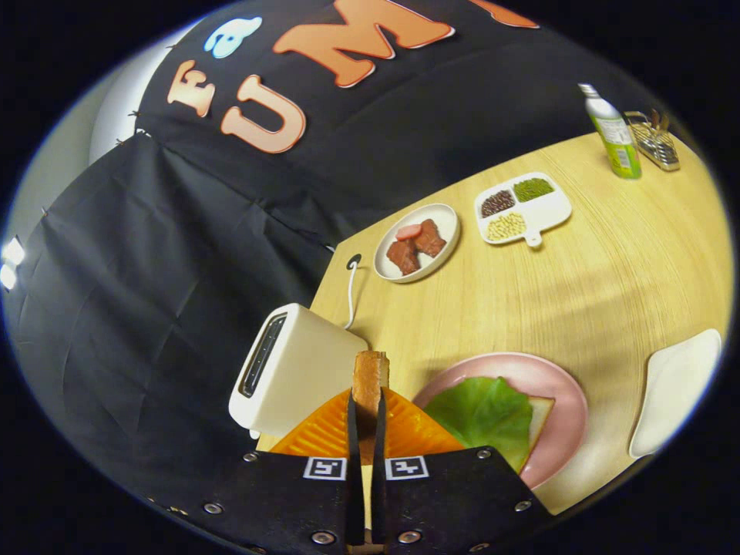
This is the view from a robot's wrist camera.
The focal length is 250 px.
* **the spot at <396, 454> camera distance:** 7.2 cm
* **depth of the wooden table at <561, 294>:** 24.0 cm
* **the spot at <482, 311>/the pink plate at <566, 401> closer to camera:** the pink plate at <566, 401>
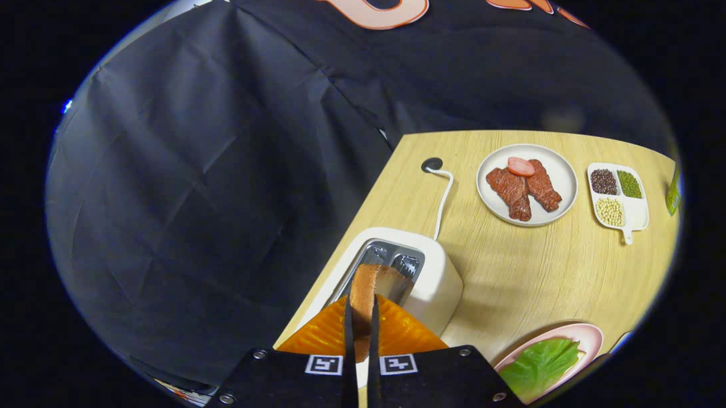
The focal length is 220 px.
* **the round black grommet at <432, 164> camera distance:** 52.5 cm
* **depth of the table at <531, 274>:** 24.8 cm
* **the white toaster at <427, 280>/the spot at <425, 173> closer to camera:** the white toaster at <427, 280>
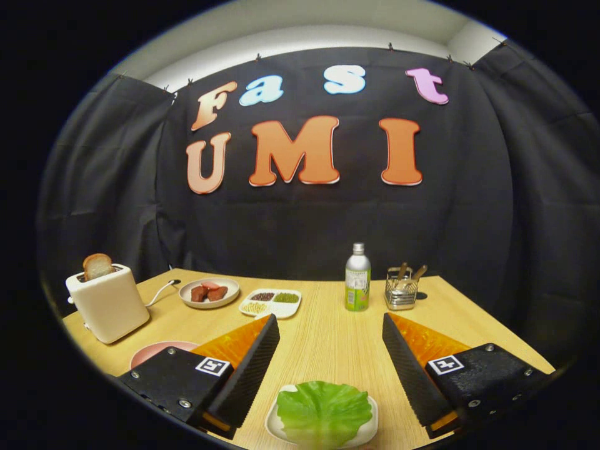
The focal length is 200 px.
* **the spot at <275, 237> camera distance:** 83.0 cm
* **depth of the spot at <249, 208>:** 85.1 cm
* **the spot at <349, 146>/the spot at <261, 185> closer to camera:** the spot at <349, 146>
